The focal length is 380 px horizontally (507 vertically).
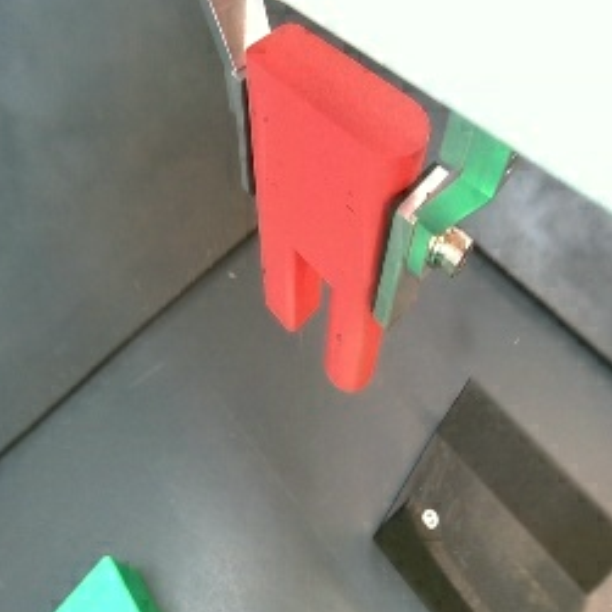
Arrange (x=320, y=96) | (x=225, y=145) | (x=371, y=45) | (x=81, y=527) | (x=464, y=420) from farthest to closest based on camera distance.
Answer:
1. (x=225, y=145)
2. (x=464, y=420)
3. (x=81, y=527)
4. (x=320, y=96)
5. (x=371, y=45)

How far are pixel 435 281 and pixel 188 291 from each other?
0.736 ft

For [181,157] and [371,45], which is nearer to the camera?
[371,45]

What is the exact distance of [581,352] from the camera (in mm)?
339

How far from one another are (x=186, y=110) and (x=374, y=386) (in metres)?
0.227

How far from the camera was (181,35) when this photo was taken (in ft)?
0.993

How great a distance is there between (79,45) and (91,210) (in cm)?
8.6

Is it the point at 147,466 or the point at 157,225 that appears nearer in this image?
the point at 147,466

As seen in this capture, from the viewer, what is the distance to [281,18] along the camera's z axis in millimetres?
355

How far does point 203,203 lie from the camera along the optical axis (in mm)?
325

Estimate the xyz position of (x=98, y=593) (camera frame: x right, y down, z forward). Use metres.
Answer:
(-0.106, 0.111, 0.190)

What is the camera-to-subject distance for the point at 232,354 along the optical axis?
0.309 meters

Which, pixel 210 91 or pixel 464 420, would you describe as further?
pixel 210 91

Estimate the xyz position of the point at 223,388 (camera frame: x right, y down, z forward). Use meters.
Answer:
(-0.065, 0.049, 0.296)

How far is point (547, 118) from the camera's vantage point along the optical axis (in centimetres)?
6.4

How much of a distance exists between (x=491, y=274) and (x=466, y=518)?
18.2 cm

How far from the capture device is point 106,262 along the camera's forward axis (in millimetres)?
284

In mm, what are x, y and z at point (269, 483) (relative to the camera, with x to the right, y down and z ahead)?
(-26, 95, 269)

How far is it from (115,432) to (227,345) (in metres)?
0.096

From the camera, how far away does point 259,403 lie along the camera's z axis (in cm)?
29.4

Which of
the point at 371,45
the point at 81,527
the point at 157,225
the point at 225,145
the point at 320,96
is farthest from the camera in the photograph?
the point at 225,145

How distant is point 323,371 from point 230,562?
12.4cm

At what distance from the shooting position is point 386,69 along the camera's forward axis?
403mm
